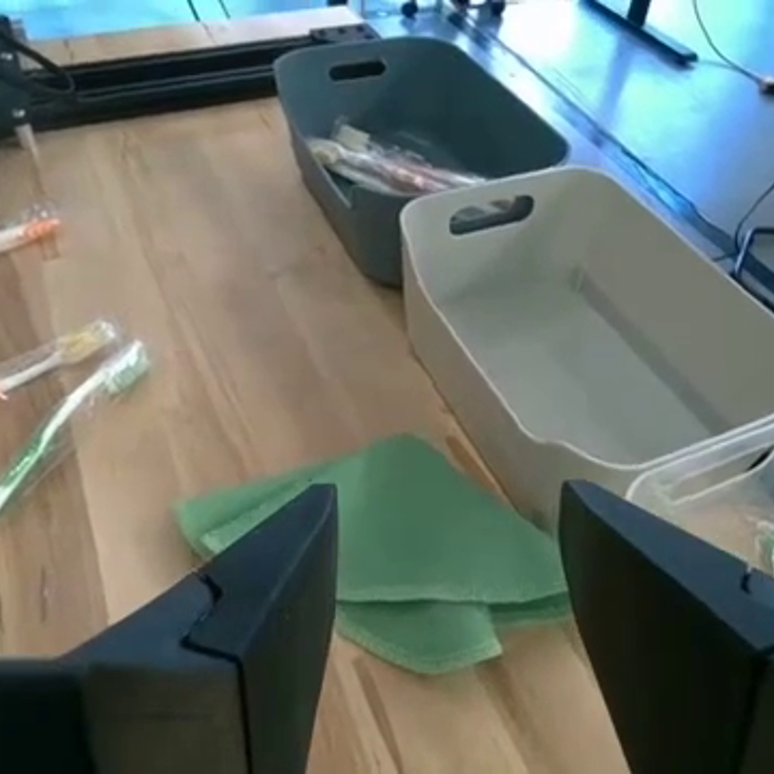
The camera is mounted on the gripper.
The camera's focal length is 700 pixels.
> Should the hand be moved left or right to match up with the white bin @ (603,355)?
right
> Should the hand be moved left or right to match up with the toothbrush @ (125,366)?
left
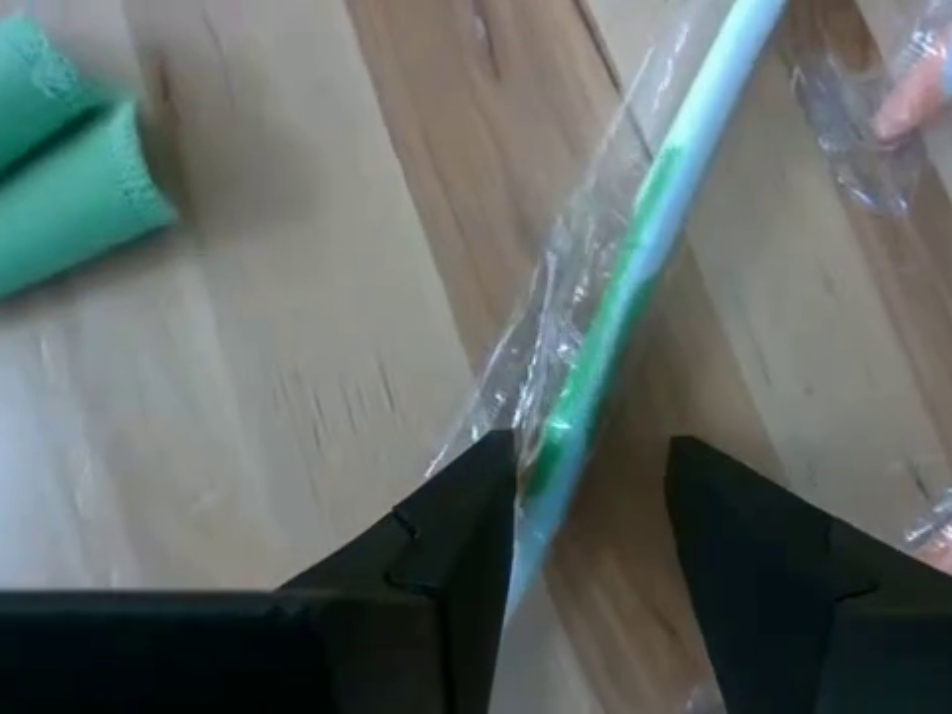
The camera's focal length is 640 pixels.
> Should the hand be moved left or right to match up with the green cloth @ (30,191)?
left
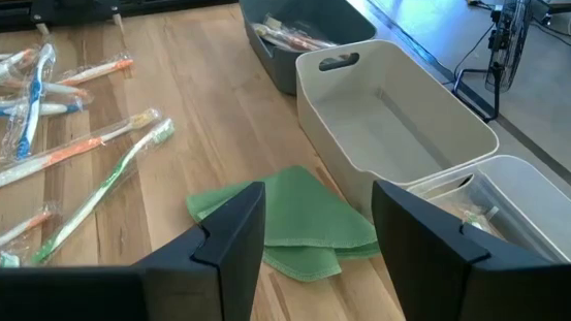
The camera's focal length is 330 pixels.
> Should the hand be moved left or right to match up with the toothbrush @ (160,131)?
left
